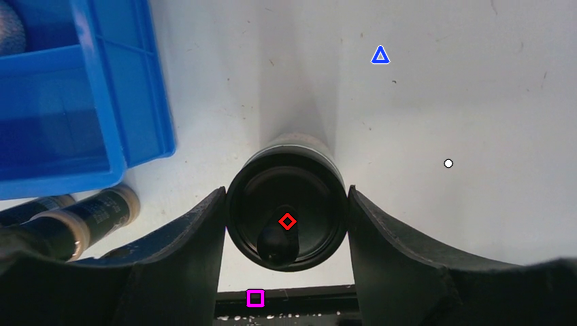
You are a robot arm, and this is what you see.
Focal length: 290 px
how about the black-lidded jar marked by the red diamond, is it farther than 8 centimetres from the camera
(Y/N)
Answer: Y.
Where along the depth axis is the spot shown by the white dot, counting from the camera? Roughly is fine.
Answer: 25 centimetres.
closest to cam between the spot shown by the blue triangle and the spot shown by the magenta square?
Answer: The spot shown by the blue triangle.
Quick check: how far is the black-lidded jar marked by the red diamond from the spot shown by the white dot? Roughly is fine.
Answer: 19 centimetres.
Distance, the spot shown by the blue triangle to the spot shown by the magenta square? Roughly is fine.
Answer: 25 centimetres.
